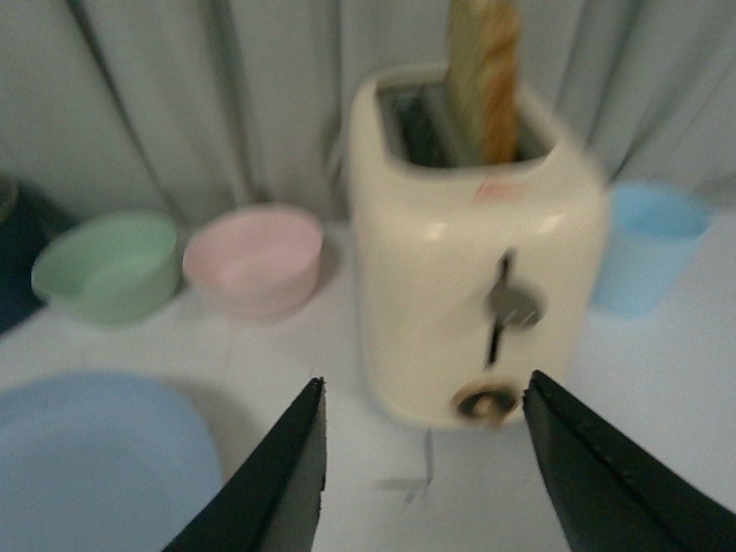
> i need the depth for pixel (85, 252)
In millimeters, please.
428
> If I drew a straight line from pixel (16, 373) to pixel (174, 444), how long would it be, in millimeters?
187
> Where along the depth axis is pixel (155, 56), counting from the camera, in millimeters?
359
